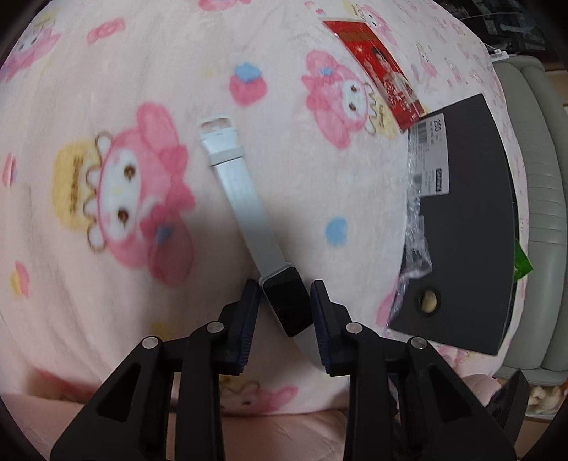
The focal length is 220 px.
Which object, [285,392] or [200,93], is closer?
[200,93]

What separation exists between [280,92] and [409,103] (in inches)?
6.34

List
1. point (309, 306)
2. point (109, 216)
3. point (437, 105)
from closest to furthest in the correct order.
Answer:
1. point (109, 216)
2. point (309, 306)
3. point (437, 105)

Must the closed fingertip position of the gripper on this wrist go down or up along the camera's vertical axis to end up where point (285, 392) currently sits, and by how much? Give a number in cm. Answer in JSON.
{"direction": "down", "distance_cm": 8.8}

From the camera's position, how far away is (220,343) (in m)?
0.069

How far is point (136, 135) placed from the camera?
86mm

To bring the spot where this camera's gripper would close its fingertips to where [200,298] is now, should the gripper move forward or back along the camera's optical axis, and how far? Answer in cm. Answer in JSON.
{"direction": "back", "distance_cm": 2.5}

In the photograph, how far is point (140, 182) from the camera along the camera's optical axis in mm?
90

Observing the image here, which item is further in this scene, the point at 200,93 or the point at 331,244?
the point at 331,244

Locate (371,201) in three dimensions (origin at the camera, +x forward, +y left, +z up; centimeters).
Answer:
(14.6, -6.4, 2.1)

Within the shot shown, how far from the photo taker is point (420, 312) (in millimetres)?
148

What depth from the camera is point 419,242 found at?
0.544 feet

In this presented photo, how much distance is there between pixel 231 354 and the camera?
0.213 ft

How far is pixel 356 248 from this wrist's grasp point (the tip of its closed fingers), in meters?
0.057

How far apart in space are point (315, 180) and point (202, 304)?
0.096m

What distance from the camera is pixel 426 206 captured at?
0.555 feet

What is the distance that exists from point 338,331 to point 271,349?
70 mm

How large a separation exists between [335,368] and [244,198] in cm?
8.9

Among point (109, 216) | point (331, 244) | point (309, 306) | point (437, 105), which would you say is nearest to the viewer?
point (109, 216)

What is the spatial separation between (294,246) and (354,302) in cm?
6.5

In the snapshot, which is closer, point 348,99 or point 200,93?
point 200,93

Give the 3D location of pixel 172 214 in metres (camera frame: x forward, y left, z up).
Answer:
(0.098, 0.054, 0.008)

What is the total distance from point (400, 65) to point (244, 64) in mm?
210

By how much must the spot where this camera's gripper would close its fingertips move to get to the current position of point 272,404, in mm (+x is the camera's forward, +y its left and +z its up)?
(0, 8, -101)

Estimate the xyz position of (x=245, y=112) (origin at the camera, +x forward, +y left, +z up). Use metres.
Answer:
(0.110, 0.021, 0.068)

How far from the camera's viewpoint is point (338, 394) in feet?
0.520

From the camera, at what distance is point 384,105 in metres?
0.158
